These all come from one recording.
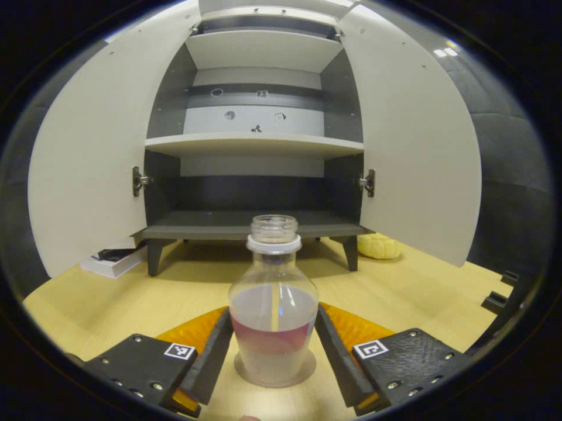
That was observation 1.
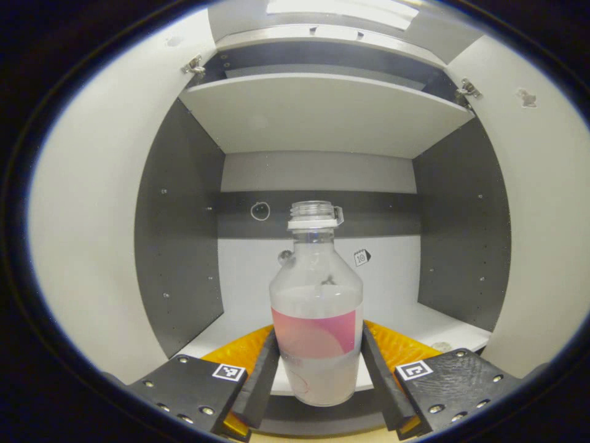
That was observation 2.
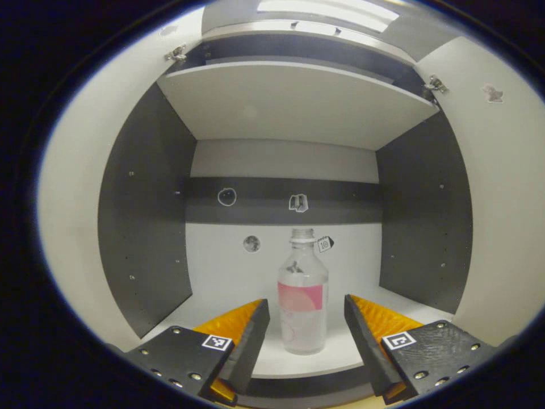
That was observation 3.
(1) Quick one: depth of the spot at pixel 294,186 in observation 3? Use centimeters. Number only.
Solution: 42.1
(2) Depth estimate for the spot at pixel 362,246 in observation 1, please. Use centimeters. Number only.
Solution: 49.5
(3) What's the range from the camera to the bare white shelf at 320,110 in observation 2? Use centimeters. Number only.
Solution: 30.4
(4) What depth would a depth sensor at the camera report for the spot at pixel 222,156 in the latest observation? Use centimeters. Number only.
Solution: 42.2
